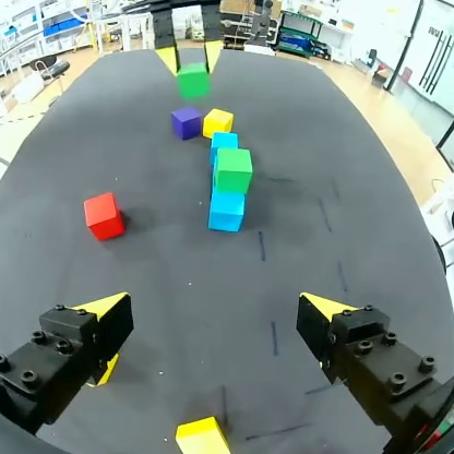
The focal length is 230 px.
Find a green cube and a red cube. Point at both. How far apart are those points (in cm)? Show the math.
Green cube: at (231, 169), depth ≈ 19.0 cm
Red cube: at (103, 215), depth ≈ 18.6 cm
Offset in the image plane ≈ 12.0 cm
Depth offset = 19.0 - 18.6 = 0.4 cm
Straight-line distance = √(offset in the image plane² + depth offset²) = √(12.0² + 0.4²) = 12.0 cm
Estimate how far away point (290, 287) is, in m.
0.200
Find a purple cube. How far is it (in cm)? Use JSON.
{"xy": [188, 117], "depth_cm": 27.8}
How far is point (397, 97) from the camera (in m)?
2.963
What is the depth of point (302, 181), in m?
0.275
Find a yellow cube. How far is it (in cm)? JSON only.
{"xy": [219, 120], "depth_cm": 27.8}
